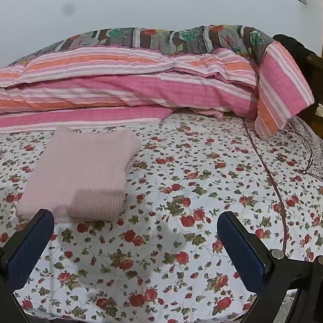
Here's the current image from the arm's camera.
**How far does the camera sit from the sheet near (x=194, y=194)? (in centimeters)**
33.2

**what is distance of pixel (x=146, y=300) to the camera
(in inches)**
8.6

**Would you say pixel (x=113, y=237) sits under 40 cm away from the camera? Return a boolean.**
true

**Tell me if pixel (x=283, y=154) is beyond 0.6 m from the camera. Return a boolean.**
false

